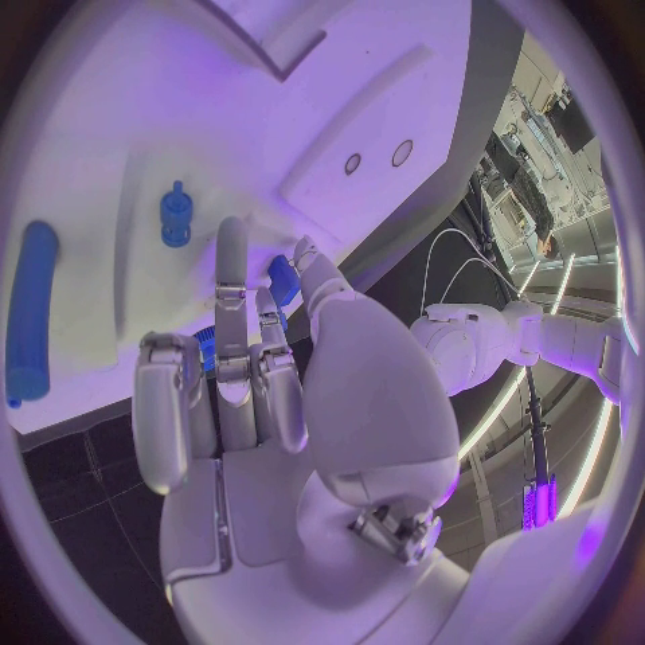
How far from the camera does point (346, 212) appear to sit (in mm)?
142

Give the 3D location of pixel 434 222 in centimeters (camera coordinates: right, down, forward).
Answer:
(32.4, -21.9, 40.8)

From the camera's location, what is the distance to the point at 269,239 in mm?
121

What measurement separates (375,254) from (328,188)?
0.239 m

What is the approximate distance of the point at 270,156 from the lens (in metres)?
0.073

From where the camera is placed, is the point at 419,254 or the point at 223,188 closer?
the point at 223,188

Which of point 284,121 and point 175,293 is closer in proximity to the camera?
point 284,121

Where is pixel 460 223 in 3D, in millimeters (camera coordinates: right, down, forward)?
(536, -294, 514)

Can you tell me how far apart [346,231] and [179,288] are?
0.491 feet

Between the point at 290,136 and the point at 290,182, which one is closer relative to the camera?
the point at 290,136

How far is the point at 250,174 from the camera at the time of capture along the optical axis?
75 millimetres

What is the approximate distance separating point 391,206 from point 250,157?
0.172m

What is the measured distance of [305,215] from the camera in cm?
12.4

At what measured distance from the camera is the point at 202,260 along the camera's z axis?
0.314ft

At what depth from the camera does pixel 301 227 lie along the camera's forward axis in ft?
0.428

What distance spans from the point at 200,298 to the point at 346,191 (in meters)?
0.126

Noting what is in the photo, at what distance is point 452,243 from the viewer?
0.547 meters
